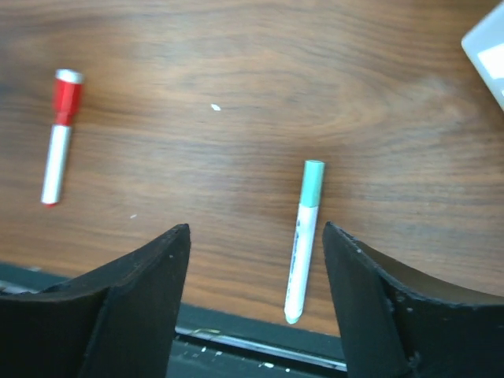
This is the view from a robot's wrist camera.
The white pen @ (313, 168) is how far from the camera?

Its depth is about 0.204 m.

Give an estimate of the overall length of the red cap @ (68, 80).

Probably 0.040 m.

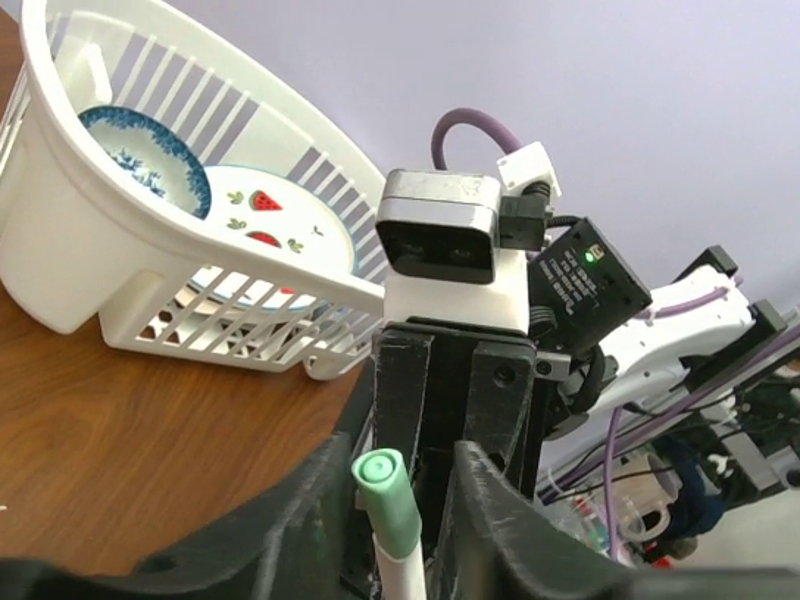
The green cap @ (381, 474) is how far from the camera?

Its depth is about 0.129 m.

